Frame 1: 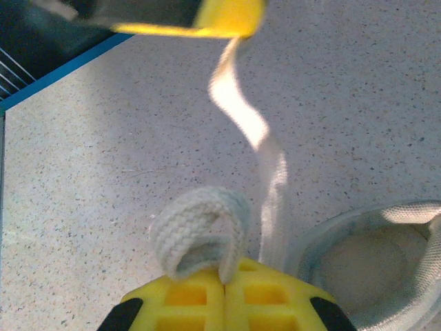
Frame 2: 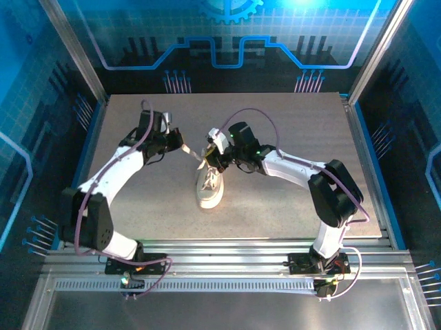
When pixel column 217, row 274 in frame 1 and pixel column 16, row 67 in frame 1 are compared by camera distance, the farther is pixel column 16, row 67 in frame 1.
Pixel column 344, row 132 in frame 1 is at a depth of 26.4 cm.
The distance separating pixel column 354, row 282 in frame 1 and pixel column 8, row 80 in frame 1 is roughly 63.1 cm.
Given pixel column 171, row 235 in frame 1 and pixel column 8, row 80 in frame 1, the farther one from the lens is pixel column 8, row 80 in frame 1.
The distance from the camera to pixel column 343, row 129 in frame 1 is 26.6 cm.
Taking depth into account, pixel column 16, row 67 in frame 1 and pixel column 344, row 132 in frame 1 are 56.7 cm apart.
